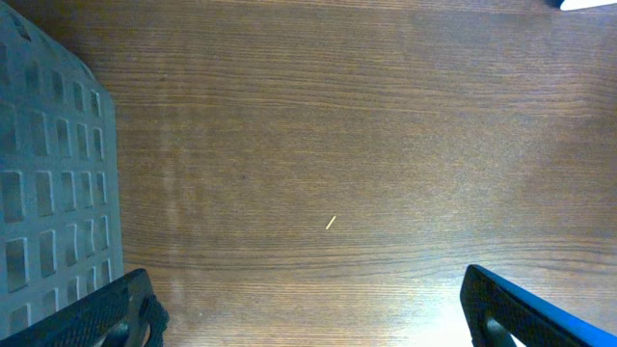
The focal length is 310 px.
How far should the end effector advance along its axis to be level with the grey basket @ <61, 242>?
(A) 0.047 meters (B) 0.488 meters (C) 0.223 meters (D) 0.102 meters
D
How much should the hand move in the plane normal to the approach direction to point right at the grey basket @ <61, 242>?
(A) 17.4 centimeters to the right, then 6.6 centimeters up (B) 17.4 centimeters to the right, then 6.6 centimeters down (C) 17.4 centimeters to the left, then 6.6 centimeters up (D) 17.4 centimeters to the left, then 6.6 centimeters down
D
